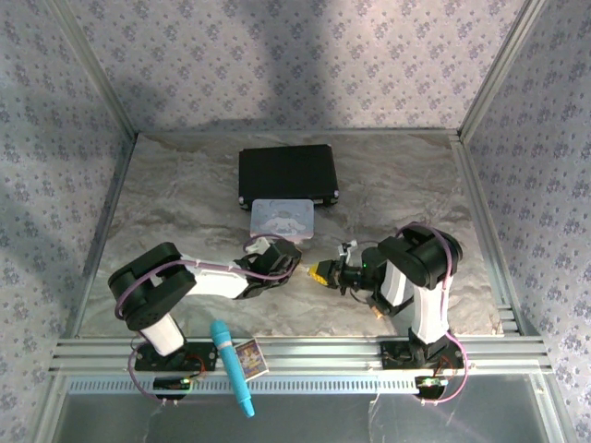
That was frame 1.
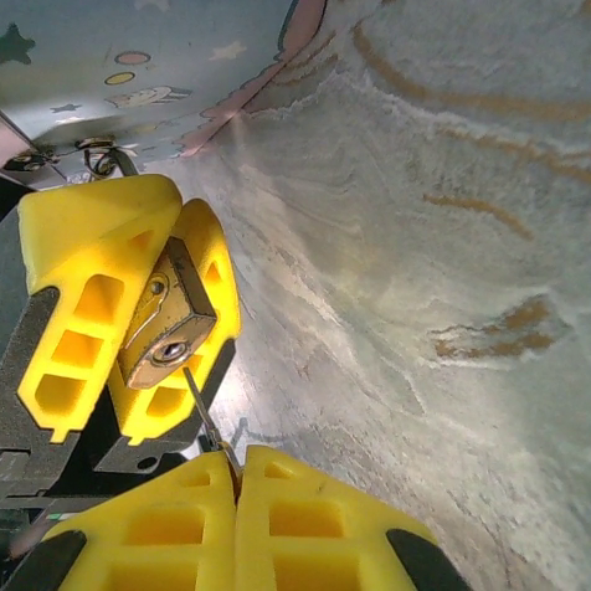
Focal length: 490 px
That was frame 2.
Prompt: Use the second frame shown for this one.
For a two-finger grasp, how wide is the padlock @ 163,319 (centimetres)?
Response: 1.8 cm.

